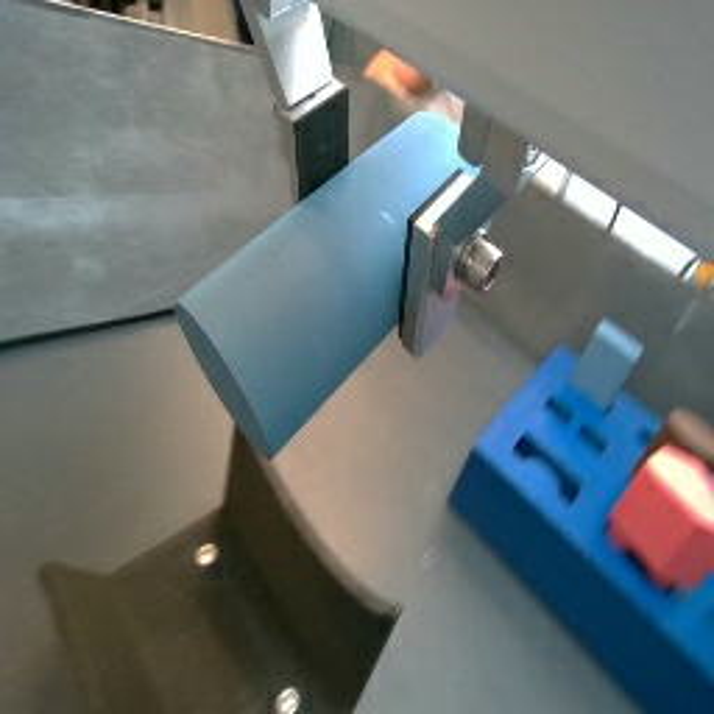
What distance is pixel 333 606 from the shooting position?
0.702ft

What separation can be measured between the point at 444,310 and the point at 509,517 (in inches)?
9.08

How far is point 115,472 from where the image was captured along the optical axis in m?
0.276

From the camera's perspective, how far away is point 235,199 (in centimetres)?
45.2

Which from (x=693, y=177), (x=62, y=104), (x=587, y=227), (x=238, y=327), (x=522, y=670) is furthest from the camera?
(x=587, y=227)

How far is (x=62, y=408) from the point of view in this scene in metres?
0.294

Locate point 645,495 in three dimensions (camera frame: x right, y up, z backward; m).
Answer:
(0.195, -0.068, -0.283)

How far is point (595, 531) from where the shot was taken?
304mm

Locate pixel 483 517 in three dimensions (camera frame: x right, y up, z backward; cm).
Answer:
(10.3, -9.2, -33.2)

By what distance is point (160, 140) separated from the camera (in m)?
0.405

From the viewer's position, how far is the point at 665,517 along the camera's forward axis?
0.274 meters

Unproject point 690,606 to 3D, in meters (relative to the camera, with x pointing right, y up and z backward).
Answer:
(0.225, -0.124, -0.285)

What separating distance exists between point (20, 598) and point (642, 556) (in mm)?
367

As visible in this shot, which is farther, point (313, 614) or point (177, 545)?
point (177, 545)

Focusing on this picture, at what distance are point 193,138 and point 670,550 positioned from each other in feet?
1.531

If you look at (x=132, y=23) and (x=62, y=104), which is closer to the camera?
(x=62, y=104)

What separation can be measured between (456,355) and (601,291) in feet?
0.592

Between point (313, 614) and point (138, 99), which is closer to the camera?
point (313, 614)

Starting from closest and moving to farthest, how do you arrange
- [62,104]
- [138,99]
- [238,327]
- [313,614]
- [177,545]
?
[238,327] → [313,614] → [177,545] → [62,104] → [138,99]

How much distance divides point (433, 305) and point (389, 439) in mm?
265

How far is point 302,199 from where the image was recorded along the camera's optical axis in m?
0.137

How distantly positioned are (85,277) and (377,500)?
26.7 cm

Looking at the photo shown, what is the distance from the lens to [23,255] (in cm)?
32.0
